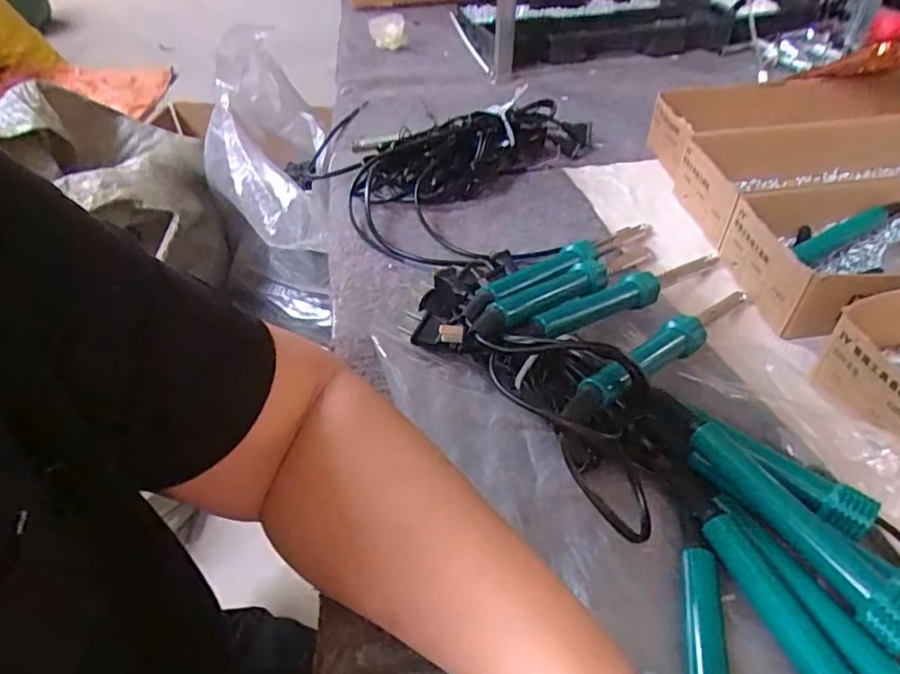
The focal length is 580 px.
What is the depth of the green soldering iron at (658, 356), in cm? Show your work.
Edge pixels: (563, 412), (746, 298)
Real size across the view ≈ 12.7 cm
Apparent size = √((746 - 563)² + (412 - 298)²) = 216 px
Depth = focal length × real size / apparent size = 580 × 12.7 / 216 = 34.1 cm
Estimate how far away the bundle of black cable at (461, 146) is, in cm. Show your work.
Edge pixels: (372, 203), (591, 124)
Real size across the view ≈ 23.1 cm
Apparent size = √((591 - 372)² + (203 - 124)²) = 233 px
Depth = focal length × real size / apparent size = 580 × 23.1 / 233 = 57.5 cm
